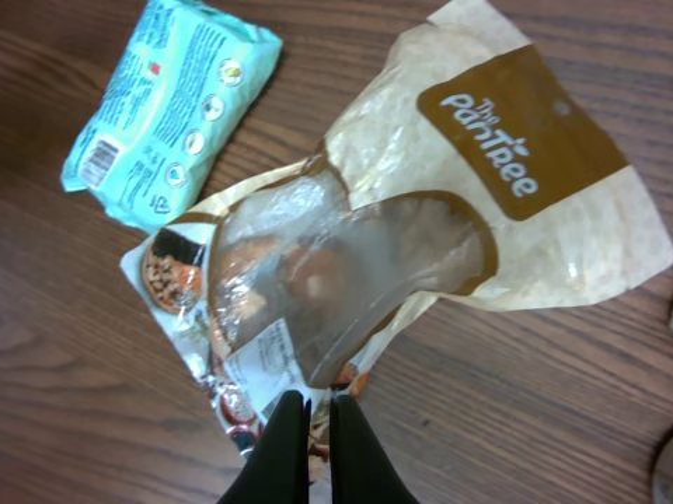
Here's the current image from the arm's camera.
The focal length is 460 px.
Check which of the surface at 645,77 and the surface at 79,476 is farther from the camera. Answer: the surface at 79,476
Depth of the surface at 121,454 from the viewer? No need to be exact. Answer: approx. 0.26 m
Find the distance between the surface at 24,276 and the camera. No need to be exact. Answer: approx. 0.27 m
The surface at 547,354 is how far from the surface at 516,459? No need to be exact. Answer: approx. 0.05 m
